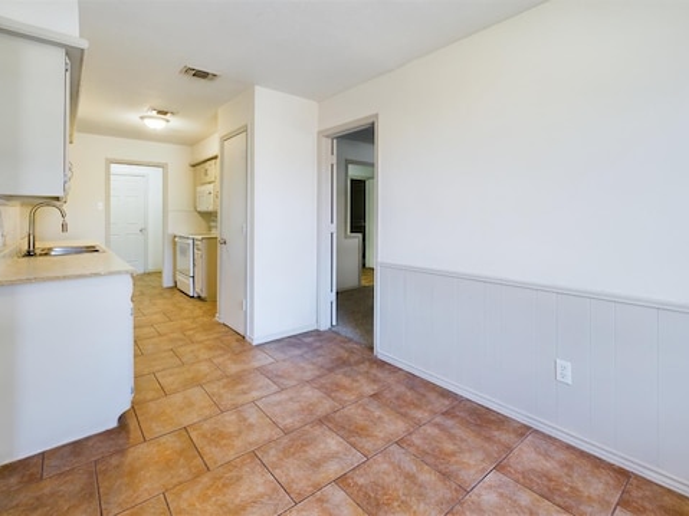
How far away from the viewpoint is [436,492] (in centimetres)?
161

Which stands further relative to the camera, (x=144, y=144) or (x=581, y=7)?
(x=144, y=144)

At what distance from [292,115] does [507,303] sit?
2.58 meters

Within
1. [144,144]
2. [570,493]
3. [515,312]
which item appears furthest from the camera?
[144,144]

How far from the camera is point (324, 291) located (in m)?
3.83

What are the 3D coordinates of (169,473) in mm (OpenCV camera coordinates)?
(-814, 999, 1659)

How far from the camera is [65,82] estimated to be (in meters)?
1.80

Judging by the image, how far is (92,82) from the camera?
3.27 metres

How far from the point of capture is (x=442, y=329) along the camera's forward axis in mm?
2634

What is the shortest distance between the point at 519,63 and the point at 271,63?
1782 mm

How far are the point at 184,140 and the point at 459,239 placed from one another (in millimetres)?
4788

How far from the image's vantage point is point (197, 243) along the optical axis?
16.9ft

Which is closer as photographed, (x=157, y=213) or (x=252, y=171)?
(x=252, y=171)

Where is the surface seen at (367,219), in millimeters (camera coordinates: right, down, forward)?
(505, -869, 8208)

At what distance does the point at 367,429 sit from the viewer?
81.5 inches

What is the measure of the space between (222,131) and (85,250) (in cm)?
187

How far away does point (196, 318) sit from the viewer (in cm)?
418

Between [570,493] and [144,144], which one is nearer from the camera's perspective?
[570,493]

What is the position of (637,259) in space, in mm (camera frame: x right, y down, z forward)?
(1390, 8, 1773)

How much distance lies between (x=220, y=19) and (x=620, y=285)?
2674 millimetres

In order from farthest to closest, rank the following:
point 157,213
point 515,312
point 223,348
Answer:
point 157,213 → point 223,348 → point 515,312

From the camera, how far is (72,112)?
9.11 ft

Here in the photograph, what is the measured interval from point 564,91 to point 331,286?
262cm
